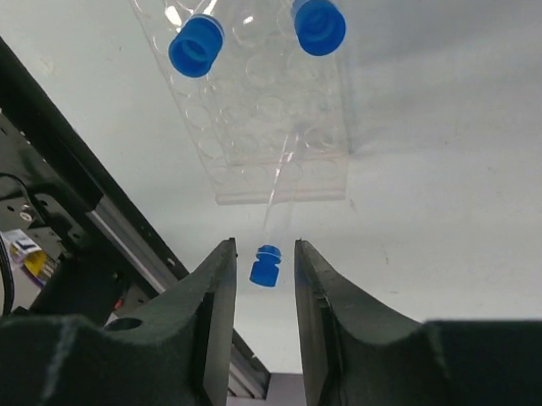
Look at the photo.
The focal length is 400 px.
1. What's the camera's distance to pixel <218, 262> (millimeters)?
Somewhere near 116 mm.
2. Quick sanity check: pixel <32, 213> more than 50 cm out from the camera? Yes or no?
no
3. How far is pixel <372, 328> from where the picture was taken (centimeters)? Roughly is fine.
Looks like 7 cm.
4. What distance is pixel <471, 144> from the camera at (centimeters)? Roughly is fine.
Pixel <471, 144> sits about 21 cm away.
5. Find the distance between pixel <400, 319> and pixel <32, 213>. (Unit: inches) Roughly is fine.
They're about 14 in apart.
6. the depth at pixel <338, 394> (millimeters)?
About 56 mm from the camera.
